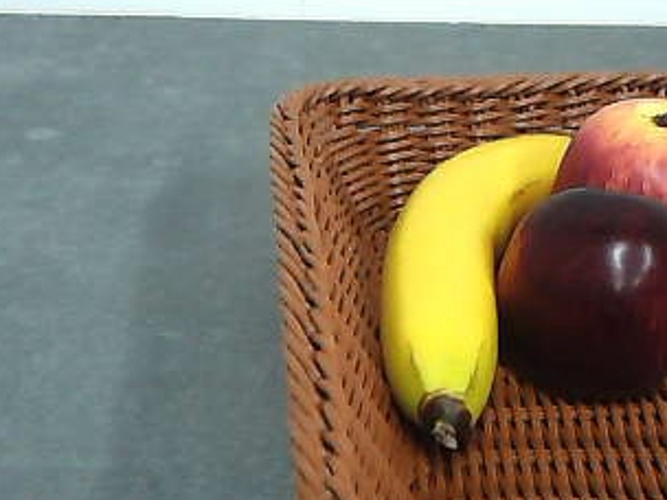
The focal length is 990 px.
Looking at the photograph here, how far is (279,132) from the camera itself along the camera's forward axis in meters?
0.388

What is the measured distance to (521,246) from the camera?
0.319 meters

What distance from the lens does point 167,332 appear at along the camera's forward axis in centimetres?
37.9

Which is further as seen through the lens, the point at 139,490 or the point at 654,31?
the point at 654,31

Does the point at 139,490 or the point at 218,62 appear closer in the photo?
the point at 139,490

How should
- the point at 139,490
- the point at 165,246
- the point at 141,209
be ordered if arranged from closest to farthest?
the point at 139,490 < the point at 165,246 < the point at 141,209

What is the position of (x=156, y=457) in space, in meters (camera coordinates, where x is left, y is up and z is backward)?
(0.056, -0.066, -0.316)

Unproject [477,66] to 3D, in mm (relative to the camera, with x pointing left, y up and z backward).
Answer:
(-93, 118, -649)

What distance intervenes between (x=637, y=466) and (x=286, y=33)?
1.571ft

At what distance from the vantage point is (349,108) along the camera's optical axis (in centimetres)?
42.7

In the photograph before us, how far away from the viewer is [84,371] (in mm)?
357

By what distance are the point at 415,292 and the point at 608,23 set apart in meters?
0.493

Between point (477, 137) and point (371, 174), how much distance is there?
0.049m

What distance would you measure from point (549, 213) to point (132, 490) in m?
0.156

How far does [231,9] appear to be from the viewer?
73.0 cm

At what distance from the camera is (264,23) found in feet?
2.387

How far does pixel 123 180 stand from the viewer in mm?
498

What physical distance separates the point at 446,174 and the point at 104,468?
16.1 cm

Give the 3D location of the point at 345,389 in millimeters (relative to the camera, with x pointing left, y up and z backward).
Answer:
(-3, -36, -252)

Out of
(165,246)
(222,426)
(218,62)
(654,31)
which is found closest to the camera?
(222,426)

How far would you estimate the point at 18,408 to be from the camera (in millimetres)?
338

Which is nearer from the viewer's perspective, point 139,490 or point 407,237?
point 139,490
